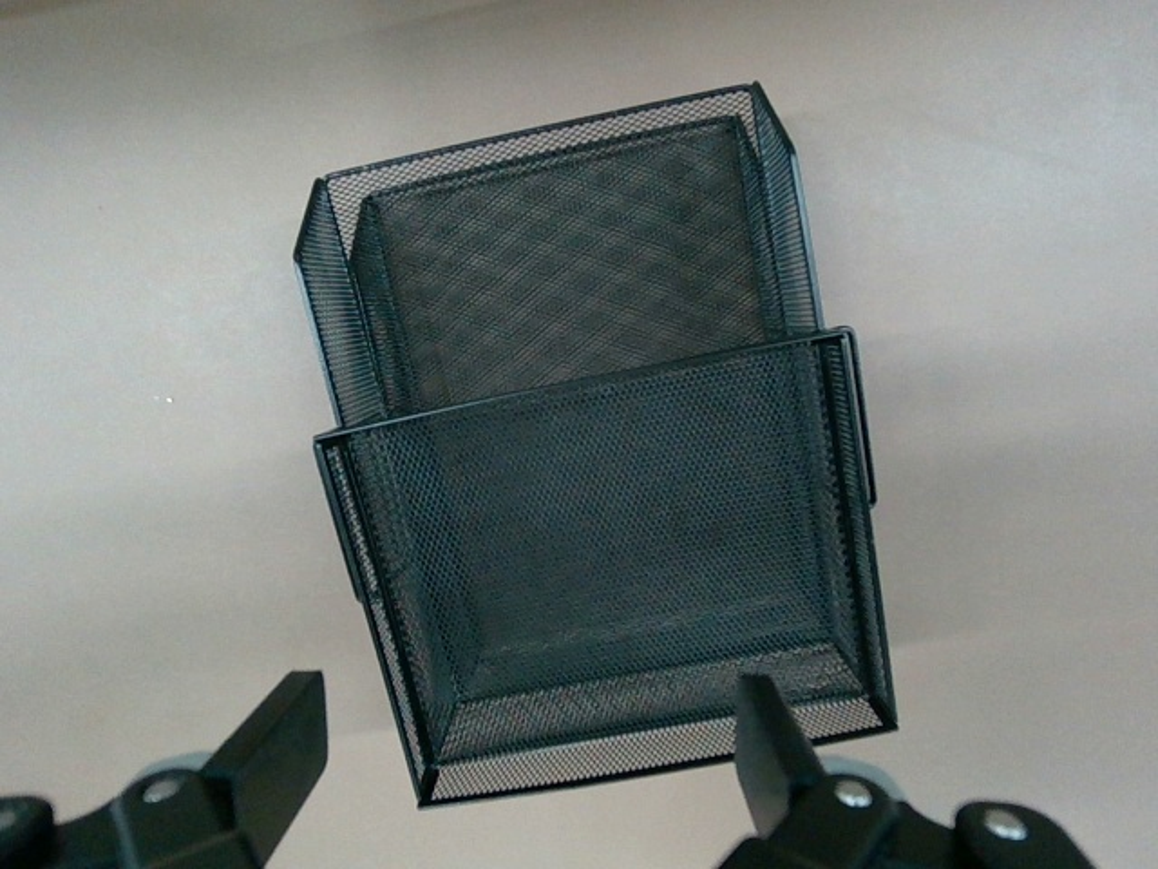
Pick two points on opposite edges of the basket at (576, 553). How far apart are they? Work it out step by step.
Physical span ≈ 25.0 cm
Opposite edges: (369, 622), (869, 528)
Span in the image = sqrt((869 - 369)^2 + (622 - 528)^2) = 509 px
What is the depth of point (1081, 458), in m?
0.464
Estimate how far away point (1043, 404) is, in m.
0.459
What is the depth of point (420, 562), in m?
0.426
